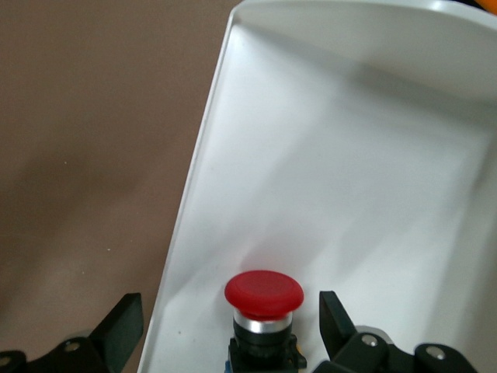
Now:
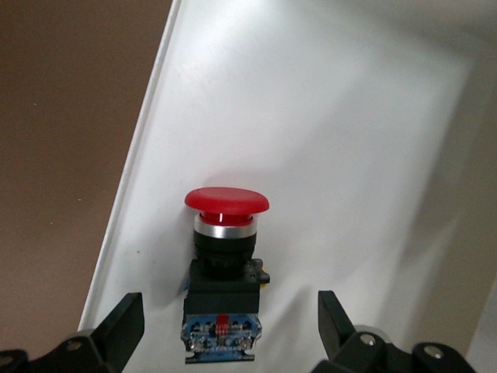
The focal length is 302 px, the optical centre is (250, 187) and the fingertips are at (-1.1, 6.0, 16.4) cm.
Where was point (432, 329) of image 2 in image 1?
out of view
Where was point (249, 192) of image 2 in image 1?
[284, 280]
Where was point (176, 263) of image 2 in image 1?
[214, 339]
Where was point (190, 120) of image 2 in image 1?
[222, 209]
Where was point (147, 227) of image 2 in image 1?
[187, 309]
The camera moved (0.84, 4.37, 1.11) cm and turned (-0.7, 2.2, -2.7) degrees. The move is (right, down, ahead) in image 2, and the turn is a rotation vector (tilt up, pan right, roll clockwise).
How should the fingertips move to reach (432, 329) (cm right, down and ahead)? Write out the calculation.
Same point in image 1: out of view, so can't triangulate
Depth ≈ 19.4 cm
Right of the camera ≈ 11.9 cm
Down from the camera ≈ 9.2 cm
From the fingertips = (right, down, depth) - fingertips = (11.9, 9.2, 19.4) - (-1.1, 6.0, 16.4) = (13.0, 3.2, 3.0) cm
Between the fingers? no
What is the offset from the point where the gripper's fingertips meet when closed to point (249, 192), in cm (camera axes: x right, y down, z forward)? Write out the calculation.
Same point in image 1: (284, 280)
Lens distortion: small
Corrected for the turn = (284, 280) rotated by (0.7, -2.2, 2.7) degrees = (268, 277)
Disparity in y = 277 - 192 = 85 px
Pixels from centre = 277 - 187 = 90 px
Depth = (focal length · move down - pixels from centre · move ahead) / disparity = (302 · 4.37 - 90 · 1.11) / 85 = (1319.74 - 99.9) / 85 = 1219.84 / 85 = 14.4 cm
Right of the camera = (x - centre x) · depth / focal length = (249 - 250) · 14.4 / 302 = 0.0 cm
Down from the camera = (y - centre y) · depth / focal length = (192 - 187) · 14.4 / 302 = 0.2 cm
From the fingertips = (right, down, depth) - fingertips = (0.0, 0.2, 14.4) - (-1.1, 6.0, 16.4) = (1.1, -5.8, -2.0) cm
Between the fingers? no
